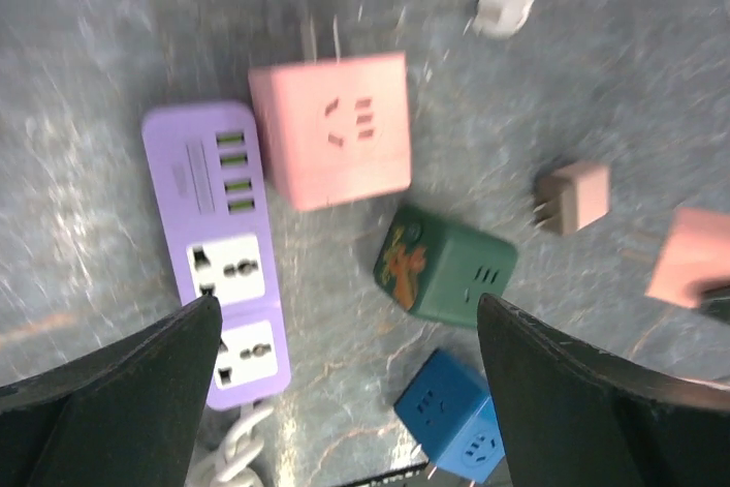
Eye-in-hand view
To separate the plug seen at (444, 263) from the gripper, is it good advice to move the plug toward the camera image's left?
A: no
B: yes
A: no
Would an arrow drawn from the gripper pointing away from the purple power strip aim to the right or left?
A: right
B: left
A: right
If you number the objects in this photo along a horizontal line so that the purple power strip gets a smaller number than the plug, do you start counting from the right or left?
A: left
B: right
A: left
